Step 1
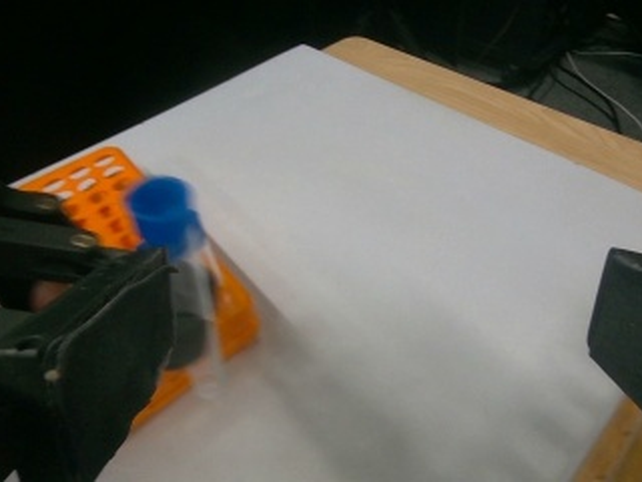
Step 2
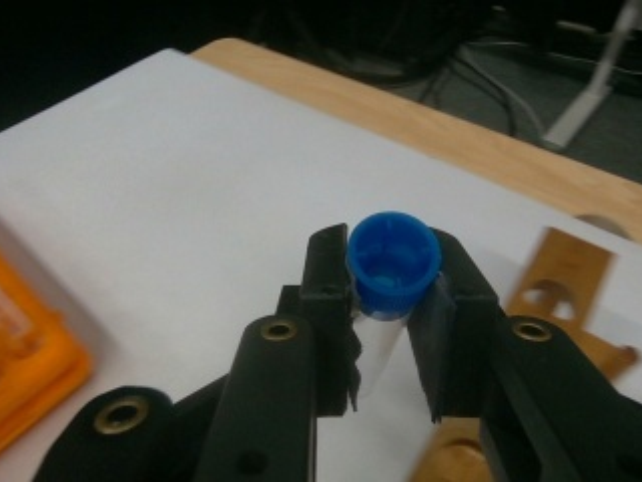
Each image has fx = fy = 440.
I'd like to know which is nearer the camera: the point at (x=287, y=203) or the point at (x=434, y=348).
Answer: The point at (x=434, y=348), by the look of it.
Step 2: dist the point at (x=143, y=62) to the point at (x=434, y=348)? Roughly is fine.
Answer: Just about 59 cm.
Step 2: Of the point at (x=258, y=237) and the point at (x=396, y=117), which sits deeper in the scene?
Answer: It's the point at (x=396, y=117).
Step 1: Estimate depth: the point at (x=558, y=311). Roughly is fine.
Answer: About 29 cm.
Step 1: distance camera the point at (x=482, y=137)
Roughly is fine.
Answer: 43 cm.
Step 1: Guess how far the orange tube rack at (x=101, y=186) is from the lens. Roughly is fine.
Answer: I'd estimate 37 cm.
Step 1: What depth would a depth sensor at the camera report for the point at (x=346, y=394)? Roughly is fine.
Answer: About 28 cm.
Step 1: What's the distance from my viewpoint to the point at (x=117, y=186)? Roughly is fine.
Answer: 37 cm or so.
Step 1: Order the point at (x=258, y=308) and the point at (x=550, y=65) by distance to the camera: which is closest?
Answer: The nearer one is the point at (x=258, y=308).
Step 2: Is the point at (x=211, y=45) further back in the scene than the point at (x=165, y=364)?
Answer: Yes.
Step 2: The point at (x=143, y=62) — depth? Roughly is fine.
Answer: 56 cm.
